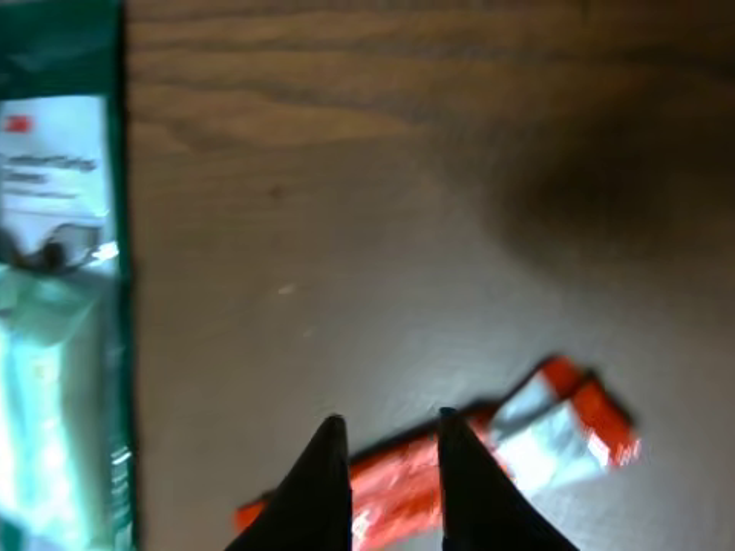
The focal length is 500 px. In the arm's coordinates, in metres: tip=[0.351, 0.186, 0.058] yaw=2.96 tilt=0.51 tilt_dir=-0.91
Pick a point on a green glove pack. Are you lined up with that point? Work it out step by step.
Green glove pack: at (22, 58)
Spot straight below the gripper: (463, 362)
Gap right in the picture: about -0.188 m
Gap up in the picture: about 0.111 m
Picture right, in the arm's axes = (cos(yaw), sin(yaw)) = (cos(2.96), sin(2.96)) = (-0.984, 0.181)
Picture up, in the arm's axes = (-sin(yaw), cos(yaw)) = (-0.181, -0.984)
Move = gap right * picture right + gap up * picture up = -0.188 * (-0.984, 0.181) + 0.111 * (-0.181, -0.984) = (0.165, -0.143) m
Target = tip + move = (0.351, 0.186) + (0.165, -0.143) = (0.516, 0.043) m
Length of the move = sqrt(0.165^2 + (-0.143)^2) = 0.218 m
Lined up (within 0.02 m)? 0.218 >= 0.02, so no
